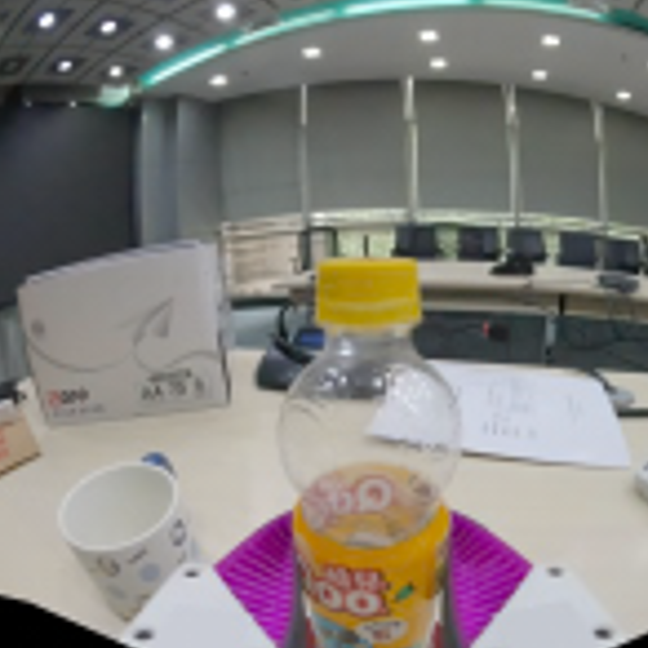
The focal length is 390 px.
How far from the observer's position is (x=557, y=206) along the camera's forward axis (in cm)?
446.4

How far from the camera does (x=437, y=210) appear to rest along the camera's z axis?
484.6cm

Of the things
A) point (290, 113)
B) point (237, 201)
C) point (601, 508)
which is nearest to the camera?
point (601, 508)

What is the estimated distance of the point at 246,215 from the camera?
530.7 cm

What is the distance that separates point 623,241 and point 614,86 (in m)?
2.21

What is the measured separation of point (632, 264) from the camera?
3971 millimetres

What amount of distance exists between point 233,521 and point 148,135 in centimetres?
485.6

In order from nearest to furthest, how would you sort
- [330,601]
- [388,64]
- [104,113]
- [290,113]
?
[330,601]
[104,113]
[388,64]
[290,113]

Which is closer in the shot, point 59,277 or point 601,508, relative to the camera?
point 601,508

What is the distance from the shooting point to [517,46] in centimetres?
287.3

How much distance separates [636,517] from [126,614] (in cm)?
40.6

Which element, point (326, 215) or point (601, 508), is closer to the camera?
point (601, 508)

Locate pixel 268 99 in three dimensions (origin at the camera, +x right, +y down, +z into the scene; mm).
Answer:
(-880, -3206, 4827)

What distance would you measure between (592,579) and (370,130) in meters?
5.34

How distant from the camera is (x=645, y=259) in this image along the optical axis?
406.3cm

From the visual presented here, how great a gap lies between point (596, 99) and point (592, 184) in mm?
1358

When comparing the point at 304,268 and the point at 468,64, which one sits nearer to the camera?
the point at 468,64

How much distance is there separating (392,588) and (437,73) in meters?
5.38

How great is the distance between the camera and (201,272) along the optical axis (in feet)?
1.56

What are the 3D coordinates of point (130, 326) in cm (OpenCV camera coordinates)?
(-25.6, -0.3, 46.8)

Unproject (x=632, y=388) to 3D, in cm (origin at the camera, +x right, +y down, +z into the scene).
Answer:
(46.8, 8.8, 44.9)

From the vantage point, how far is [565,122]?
409.5 cm

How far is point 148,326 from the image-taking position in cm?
47.3
